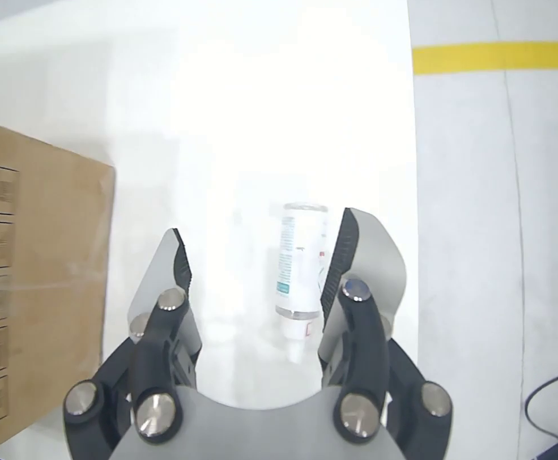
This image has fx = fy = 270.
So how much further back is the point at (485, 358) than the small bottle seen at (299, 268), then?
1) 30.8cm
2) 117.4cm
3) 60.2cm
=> 3) 60.2cm
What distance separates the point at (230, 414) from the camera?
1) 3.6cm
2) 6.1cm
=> 2) 6.1cm
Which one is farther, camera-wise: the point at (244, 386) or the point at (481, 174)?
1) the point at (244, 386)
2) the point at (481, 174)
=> 2) the point at (481, 174)
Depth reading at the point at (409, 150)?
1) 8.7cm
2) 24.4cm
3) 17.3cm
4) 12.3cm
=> 2) 24.4cm
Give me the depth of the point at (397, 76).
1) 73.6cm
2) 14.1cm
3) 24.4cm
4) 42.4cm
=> 3) 24.4cm
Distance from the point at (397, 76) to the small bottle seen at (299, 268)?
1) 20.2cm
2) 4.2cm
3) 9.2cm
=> 1) 20.2cm
